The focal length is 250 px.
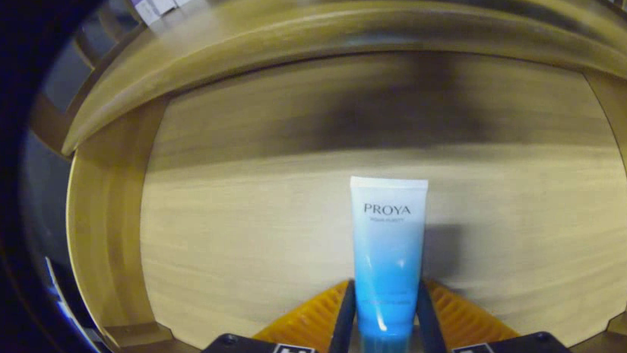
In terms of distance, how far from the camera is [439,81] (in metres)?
0.141

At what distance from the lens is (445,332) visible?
0.215 ft

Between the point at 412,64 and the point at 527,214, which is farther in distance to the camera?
the point at 412,64

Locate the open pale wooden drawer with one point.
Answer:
(109,230)

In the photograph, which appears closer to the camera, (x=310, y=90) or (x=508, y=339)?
(x=508, y=339)

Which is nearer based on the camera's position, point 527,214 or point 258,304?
point 527,214

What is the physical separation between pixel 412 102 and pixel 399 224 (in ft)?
0.315

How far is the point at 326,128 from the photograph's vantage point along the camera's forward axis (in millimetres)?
158

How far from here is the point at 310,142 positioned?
15.9cm

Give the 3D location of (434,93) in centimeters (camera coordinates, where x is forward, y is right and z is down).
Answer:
(14.0, 7.6, -6.5)

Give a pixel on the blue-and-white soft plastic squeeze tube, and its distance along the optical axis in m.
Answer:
[387,253], 0.099 m

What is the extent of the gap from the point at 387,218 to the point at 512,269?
0.093 meters

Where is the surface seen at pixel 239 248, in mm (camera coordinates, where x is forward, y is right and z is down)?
(159, -55, 55)

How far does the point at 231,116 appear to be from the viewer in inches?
7.36

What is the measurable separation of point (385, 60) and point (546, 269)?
203 millimetres

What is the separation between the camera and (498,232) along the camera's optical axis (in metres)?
0.107

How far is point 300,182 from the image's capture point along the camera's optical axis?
0.155 m

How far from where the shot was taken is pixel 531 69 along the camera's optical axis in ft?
0.388

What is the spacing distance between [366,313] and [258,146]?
0.138 meters
